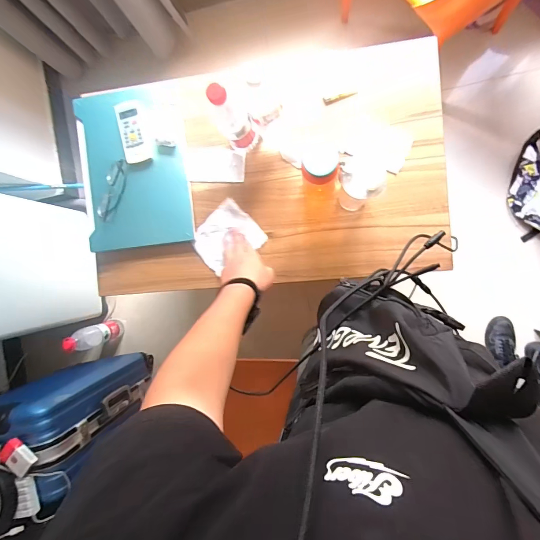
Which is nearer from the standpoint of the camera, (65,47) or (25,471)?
(25,471)

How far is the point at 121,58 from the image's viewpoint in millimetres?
1659

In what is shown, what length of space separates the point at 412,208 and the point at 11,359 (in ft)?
6.133

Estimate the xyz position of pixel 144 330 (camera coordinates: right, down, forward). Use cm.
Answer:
(-62.0, 30.0, 168.8)

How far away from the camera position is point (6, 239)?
122.1 cm

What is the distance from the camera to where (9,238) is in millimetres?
1233

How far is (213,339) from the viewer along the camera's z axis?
45.2 centimetres

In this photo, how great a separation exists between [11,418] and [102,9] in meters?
1.581

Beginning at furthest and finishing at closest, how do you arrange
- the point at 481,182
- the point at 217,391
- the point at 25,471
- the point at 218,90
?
the point at 481,182
the point at 25,471
the point at 218,90
the point at 217,391

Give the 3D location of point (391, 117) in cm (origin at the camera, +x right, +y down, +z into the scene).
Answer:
(25.8, -32.4, 72.4)

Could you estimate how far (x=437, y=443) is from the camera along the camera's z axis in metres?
0.227

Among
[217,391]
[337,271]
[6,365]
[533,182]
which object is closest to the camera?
[217,391]

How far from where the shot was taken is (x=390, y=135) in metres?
0.716

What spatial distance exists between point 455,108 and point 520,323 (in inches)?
37.96

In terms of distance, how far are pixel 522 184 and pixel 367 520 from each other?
158.9 centimetres

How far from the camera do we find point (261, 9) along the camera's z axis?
5.100 ft

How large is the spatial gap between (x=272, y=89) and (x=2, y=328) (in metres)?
1.340

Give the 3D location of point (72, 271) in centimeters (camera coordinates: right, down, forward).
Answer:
(-93.4, 0.5, 161.5)

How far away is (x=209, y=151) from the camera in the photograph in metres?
0.774

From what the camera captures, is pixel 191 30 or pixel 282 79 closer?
pixel 282 79

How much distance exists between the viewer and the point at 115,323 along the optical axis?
61.45 inches

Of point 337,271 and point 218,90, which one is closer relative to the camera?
point 218,90

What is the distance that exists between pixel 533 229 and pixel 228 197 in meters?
1.296
